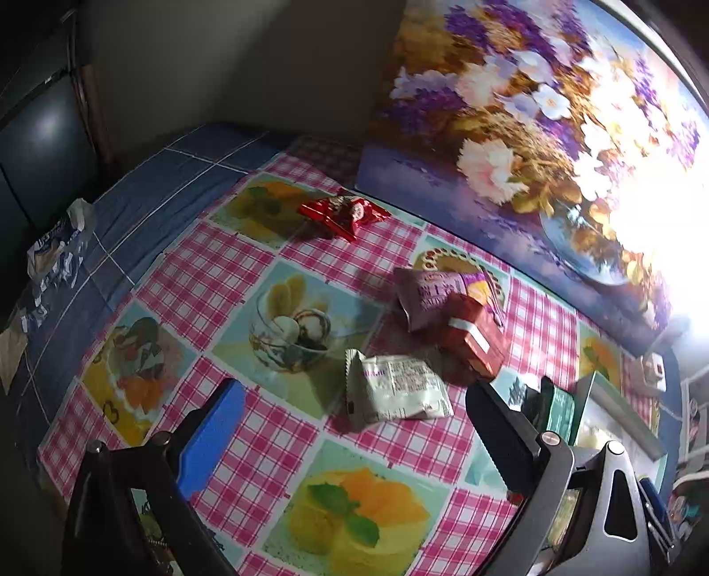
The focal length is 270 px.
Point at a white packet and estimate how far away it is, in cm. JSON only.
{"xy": [394, 390], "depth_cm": 20.0}
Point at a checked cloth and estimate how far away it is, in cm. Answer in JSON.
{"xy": [248, 443], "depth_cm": 18.3}
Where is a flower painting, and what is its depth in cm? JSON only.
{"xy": [509, 132], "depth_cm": 21.5}
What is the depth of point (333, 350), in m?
0.231
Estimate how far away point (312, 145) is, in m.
0.403
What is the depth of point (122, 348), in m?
0.201
